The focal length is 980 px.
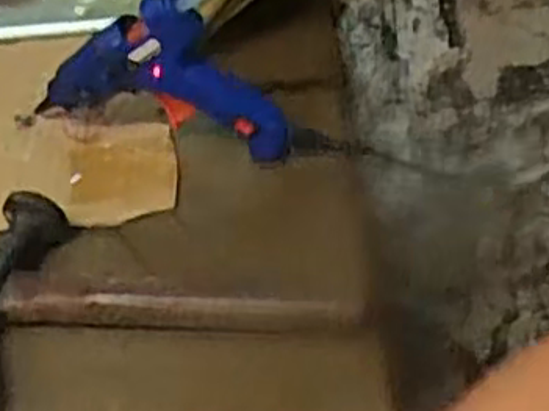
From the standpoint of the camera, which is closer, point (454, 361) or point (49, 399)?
point (49, 399)

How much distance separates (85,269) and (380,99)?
29.5 centimetres

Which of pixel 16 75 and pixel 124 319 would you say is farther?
pixel 16 75

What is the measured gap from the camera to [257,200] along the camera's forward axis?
52.8cm

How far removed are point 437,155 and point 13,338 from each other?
1.057ft

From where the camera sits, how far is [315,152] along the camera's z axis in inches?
21.25

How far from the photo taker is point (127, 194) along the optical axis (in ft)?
1.72

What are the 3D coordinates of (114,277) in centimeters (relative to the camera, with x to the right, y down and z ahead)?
(-7.4, 3.3, 45.9)

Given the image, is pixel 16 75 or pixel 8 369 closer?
pixel 8 369

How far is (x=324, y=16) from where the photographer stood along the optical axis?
0.59m

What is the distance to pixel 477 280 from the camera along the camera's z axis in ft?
2.48

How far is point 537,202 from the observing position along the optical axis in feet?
2.31

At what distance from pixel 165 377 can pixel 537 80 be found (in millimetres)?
318

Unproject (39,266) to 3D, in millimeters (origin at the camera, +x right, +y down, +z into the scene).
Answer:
(-111, 29, 466)

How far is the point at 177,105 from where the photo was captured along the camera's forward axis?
0.53 meters

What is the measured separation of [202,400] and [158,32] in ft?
0.61

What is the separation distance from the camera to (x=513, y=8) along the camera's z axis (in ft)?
1.88

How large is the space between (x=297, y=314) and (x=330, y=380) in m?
0.04

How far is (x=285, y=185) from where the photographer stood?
0.53 metres

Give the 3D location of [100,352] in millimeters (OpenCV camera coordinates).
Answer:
(-80, 68, 457)

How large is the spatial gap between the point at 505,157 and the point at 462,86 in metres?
0.08

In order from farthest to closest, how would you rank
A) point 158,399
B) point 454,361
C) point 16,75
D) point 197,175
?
1. point 454,361
2. point 16,75
3. point 197,175
4. point 158,399

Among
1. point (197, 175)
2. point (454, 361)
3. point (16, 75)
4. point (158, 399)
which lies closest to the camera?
point (158, 399)
